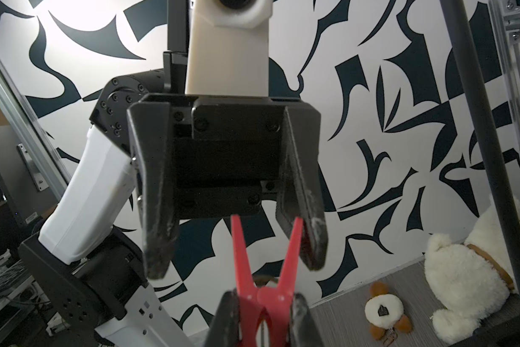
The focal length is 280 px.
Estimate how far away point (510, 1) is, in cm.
57.1
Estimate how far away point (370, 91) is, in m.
0.639
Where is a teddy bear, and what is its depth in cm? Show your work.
Position in the image: (386, 315)
Opposite edges: (365, 315), (402, 304)
Span in the image = √((402 - 365)² + (315 - 304)²) = 39 px
Real span ≈ 7.4 cm
Distance = focal length × real span / span in the image = 280 × 7.4 / 39 = 53.1 cm
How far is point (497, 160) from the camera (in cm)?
37.0
